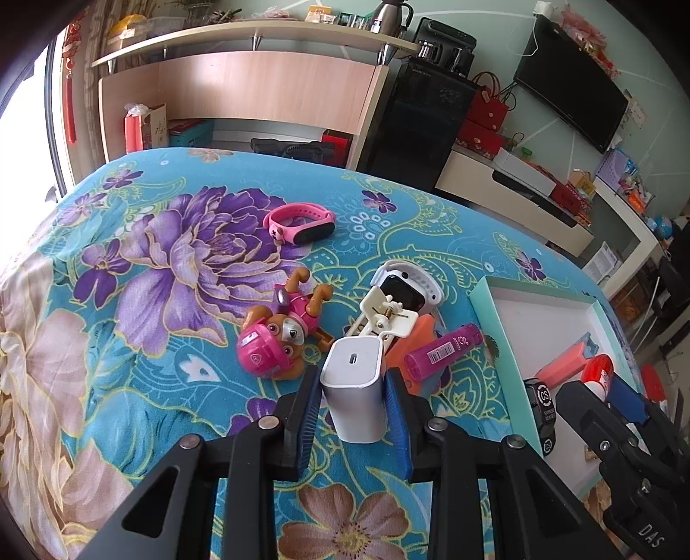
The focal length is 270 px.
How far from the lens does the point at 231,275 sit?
0.639 feet

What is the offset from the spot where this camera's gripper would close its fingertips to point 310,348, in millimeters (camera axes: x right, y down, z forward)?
(-27, -5, 46)

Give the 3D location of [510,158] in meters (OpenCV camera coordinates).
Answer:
(0.841, -0.763, 1.044)

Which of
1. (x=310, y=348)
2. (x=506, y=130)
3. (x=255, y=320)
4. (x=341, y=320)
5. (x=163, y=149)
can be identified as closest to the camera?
(x=255, y=320)

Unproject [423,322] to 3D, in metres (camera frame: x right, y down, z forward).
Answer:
(0.055, 0.014, 0.194)

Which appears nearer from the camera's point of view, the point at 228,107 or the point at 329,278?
the point at 329,278

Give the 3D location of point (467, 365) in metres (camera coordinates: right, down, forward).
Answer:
(0.097, 0.051, 0.200)

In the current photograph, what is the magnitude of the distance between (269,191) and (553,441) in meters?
0.376

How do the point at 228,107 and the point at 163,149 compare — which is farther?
the point at 228,107

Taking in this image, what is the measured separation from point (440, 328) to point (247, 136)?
1628mm

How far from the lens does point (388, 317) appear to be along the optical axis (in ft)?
0.518

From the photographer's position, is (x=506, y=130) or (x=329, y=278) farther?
(x=506, y=130)

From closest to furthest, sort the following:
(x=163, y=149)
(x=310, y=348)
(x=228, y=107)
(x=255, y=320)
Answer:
1. (x=255, y=320)
2. (x=310, y=348)
3. (x=163, y=149)
4. (x=228, y=107)

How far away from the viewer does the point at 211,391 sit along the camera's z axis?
0.451 feet

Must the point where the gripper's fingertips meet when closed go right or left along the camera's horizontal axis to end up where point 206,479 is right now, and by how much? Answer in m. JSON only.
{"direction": "left", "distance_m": 0.043}

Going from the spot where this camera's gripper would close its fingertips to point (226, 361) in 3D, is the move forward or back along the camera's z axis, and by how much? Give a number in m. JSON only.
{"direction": "forward", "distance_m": 0.023}

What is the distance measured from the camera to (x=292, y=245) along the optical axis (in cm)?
23.4

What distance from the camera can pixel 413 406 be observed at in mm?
90

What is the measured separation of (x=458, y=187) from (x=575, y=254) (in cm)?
114.9

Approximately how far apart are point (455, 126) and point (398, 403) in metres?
1.236

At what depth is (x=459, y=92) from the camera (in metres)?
0.770

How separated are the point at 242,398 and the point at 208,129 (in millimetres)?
1674

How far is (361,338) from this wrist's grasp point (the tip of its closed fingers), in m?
0.020

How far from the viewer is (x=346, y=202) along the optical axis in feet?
0.948

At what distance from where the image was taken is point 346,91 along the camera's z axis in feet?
3.135

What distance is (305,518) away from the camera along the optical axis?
0.107 m

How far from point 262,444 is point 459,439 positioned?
6.0cm
